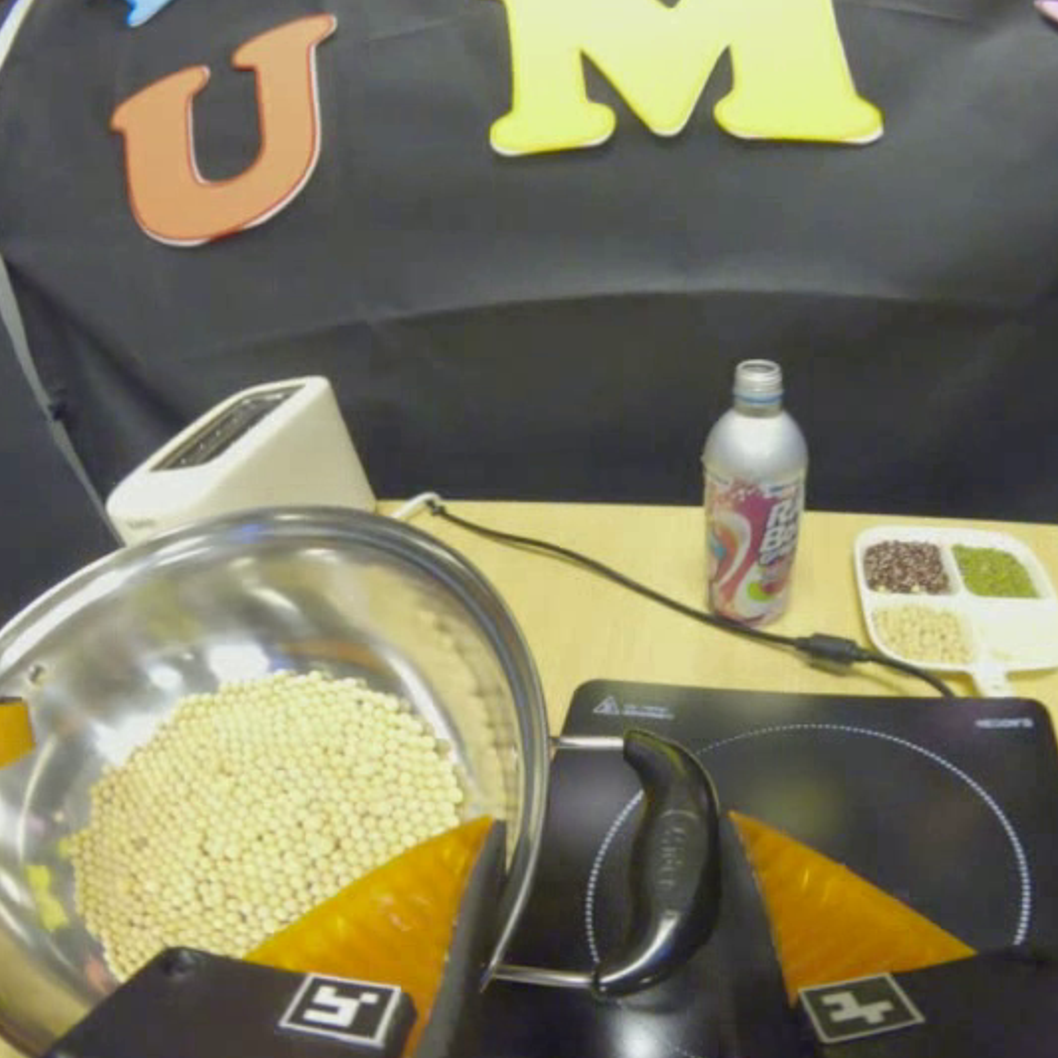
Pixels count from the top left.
To move the bottle @ <755, 441> off the picture by the shortest route, should it be slid left or right?
Right

Suppose the image were accidentally flipped top-to-bottom. On which side of centre would the bottle @ <755, 441> then be, right or left?
Right

